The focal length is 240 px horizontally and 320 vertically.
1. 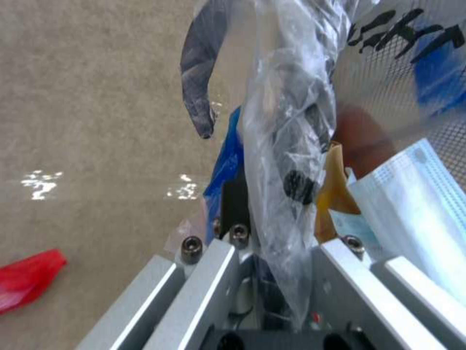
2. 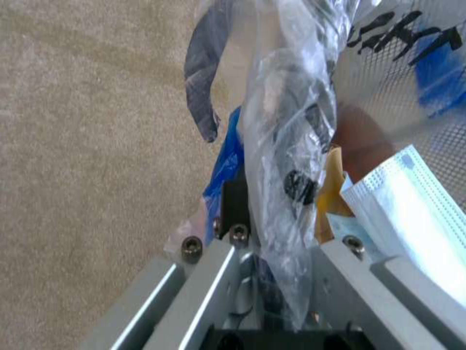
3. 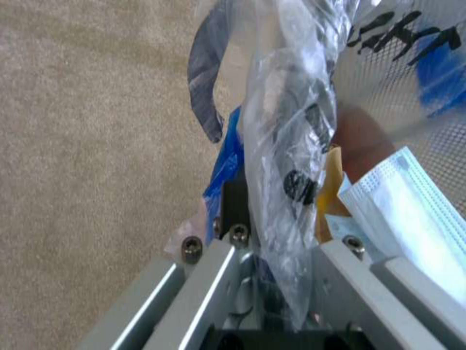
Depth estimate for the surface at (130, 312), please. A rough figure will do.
0.07 metres.
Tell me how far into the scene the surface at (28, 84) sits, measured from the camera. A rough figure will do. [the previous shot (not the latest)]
0.41 metres.
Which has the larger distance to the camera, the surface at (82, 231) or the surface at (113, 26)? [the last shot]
The surface at (113, 26).
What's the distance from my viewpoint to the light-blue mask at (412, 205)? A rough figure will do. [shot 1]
0.14 metres.
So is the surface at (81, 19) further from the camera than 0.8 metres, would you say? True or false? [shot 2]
False.
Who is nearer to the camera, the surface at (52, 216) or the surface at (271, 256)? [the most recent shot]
The surface at (271, 256).
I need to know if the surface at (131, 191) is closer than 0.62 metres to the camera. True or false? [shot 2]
True.
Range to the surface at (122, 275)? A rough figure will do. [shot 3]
0.38 metres.
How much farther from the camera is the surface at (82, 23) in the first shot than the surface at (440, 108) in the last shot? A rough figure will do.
0.41 metres.
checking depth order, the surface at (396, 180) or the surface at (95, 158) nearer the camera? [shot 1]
The surface at (396, 180).
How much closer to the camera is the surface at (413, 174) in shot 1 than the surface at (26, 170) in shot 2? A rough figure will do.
0.21 metres.
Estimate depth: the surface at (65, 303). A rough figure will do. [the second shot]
0.33 metres.
